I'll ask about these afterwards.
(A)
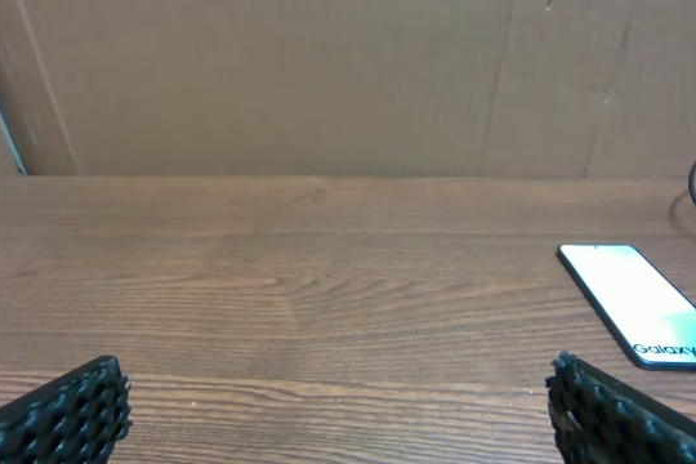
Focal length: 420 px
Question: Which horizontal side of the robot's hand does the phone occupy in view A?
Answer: right

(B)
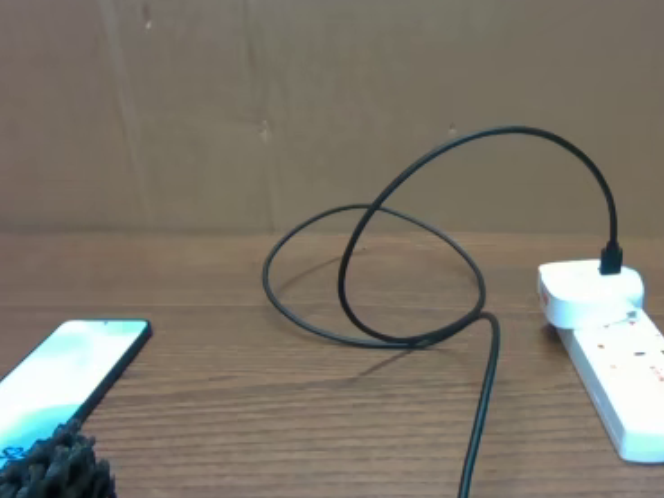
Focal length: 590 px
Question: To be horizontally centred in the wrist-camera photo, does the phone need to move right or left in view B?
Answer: right

